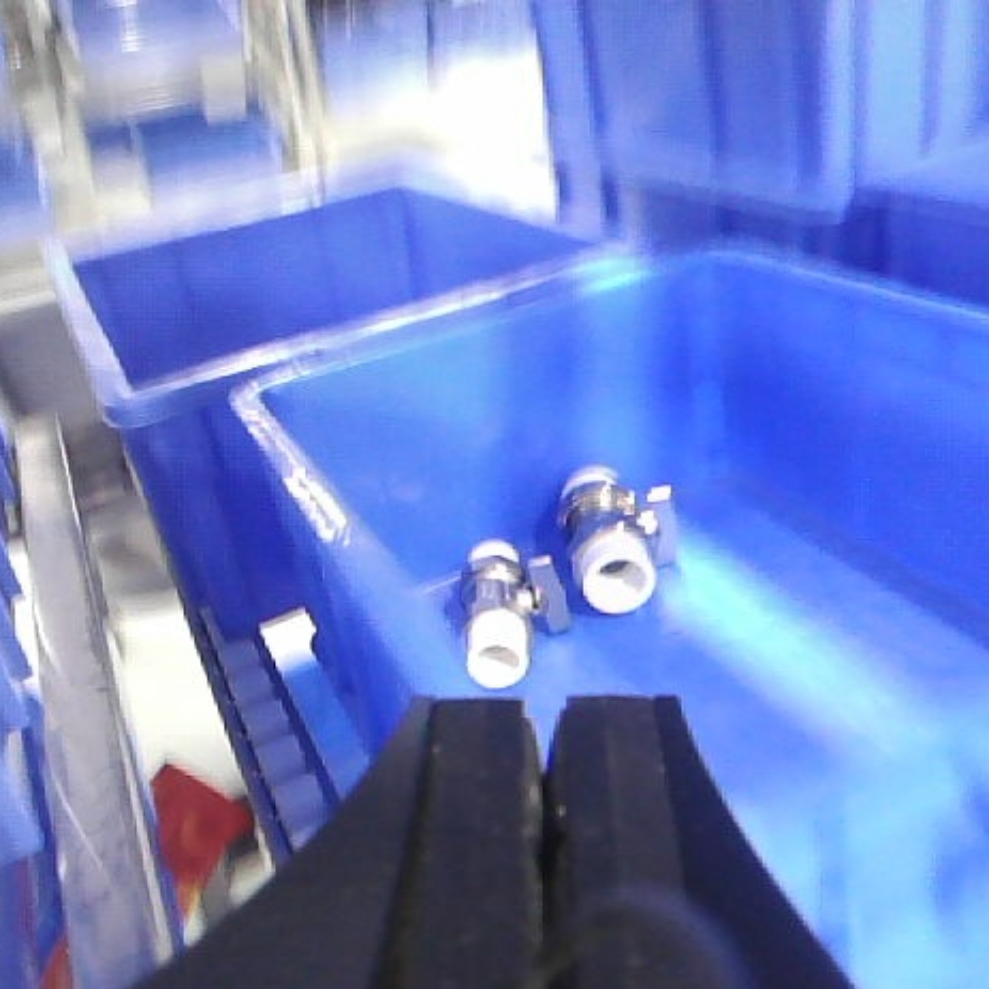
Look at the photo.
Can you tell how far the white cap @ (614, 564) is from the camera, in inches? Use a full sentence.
The depth of the white cap @ (614, 564) is 22.4 in.
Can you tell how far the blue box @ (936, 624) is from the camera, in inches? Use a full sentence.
The depth of the blue box @ (936, 624) is 20.6 in.
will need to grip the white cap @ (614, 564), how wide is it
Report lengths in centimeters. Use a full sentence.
The span of the white cap @ (614, 564) from edge to edge is 4.0 cm.
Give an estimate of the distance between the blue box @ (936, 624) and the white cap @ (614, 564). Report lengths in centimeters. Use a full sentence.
The vector from the blue box @ (936, 624) to the white cap @ (614, 564) has a length of 16.3 cm.
